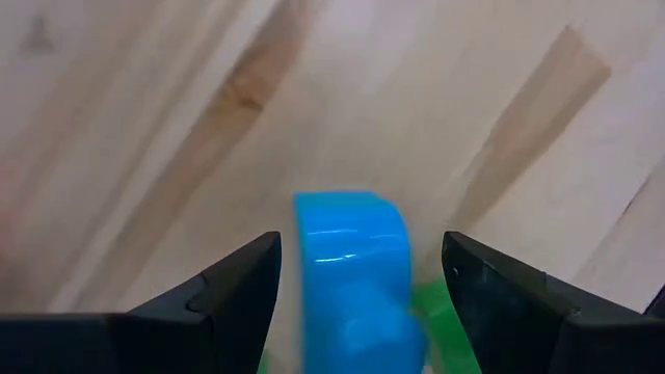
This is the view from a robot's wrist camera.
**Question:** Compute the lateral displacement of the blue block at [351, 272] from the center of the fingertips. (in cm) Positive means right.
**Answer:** -0.5

